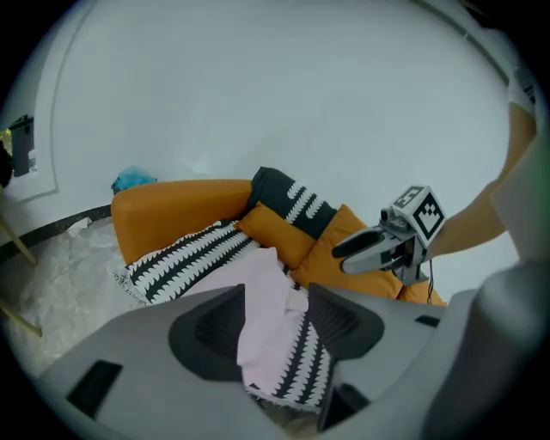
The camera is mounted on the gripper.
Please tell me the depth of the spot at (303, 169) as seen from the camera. Roughly 662 millimetres.
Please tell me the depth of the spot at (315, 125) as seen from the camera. Roughly 581 millimetres.
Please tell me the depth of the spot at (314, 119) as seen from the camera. Roughly 570 millimetres.
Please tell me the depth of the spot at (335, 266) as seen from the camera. Roughly 440 millimetres.
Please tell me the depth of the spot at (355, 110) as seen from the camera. Roughly 488 millimetres.
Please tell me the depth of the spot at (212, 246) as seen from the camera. Roughly 423 millimetres.
